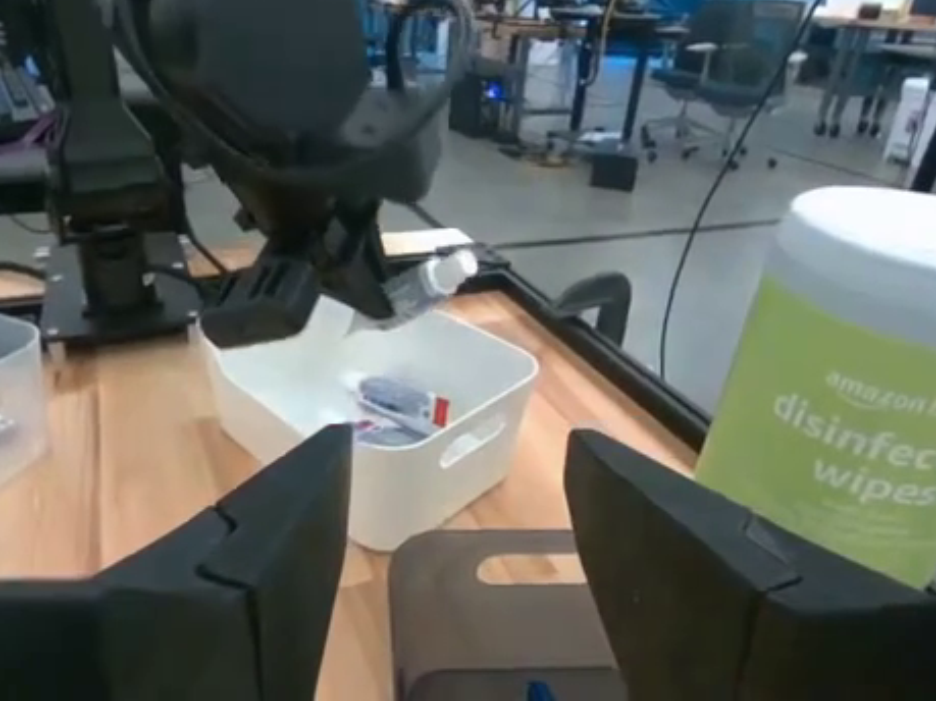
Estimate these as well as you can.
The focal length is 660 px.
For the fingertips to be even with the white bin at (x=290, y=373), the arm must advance 34.7 centimetres.
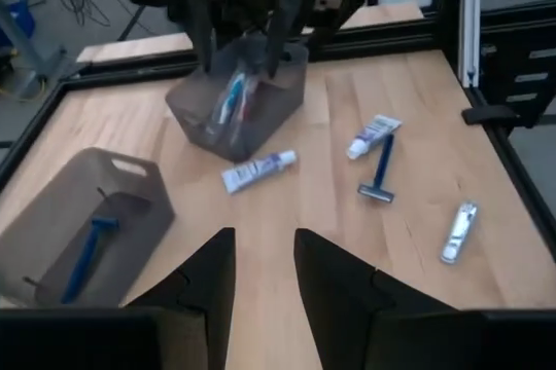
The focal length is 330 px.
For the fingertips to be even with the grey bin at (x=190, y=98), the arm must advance 43.5 centimetres.
